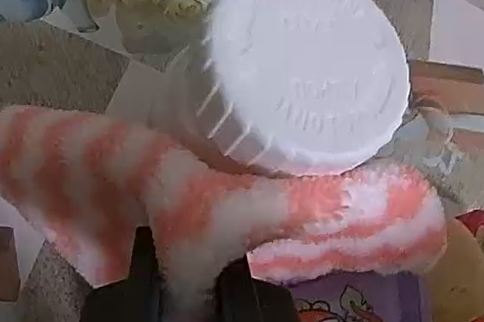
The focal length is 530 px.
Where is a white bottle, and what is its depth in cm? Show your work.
Location: (294, 81)
Edges: (206, 22), (384, 144)
Apparent span = √((384 − 206)² + (144 − 22)²) = 216 px
Physical span ≈ 4.7 cm
Distance from the camera = focal length × physical span / apparent span = 530 × 4.7 / 216 = 11.5 cm
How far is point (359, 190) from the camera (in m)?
0.115
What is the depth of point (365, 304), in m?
0.146
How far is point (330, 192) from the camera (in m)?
0.111
